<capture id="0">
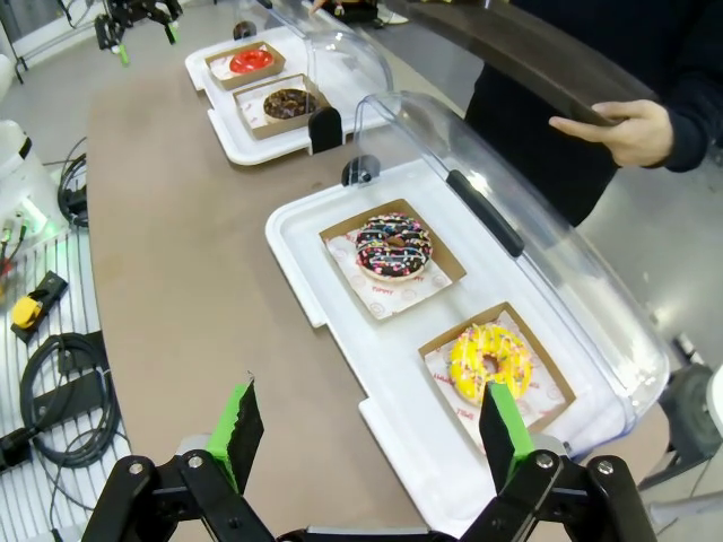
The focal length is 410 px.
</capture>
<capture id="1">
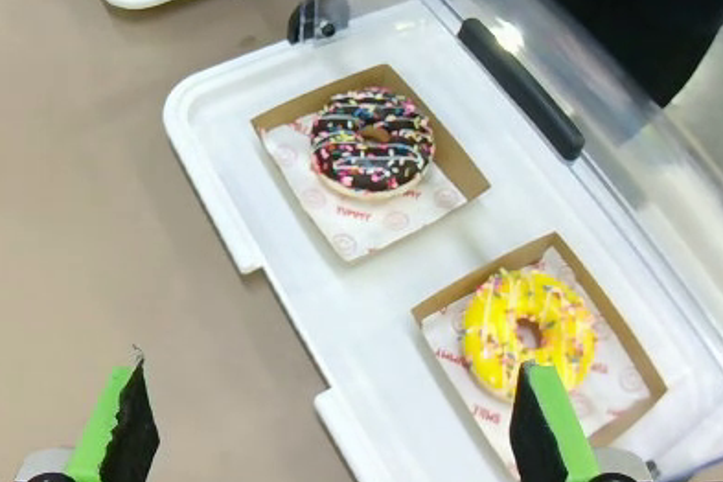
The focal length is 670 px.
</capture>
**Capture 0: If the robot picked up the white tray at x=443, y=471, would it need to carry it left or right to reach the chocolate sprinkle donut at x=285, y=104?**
left

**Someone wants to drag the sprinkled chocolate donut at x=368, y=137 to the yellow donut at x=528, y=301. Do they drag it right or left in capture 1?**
right

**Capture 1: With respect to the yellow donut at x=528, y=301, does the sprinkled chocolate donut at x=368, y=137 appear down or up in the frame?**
up

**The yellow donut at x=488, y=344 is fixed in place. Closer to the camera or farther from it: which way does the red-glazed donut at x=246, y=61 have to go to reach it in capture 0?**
closer

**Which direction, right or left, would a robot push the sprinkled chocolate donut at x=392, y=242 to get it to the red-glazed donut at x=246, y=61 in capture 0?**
left

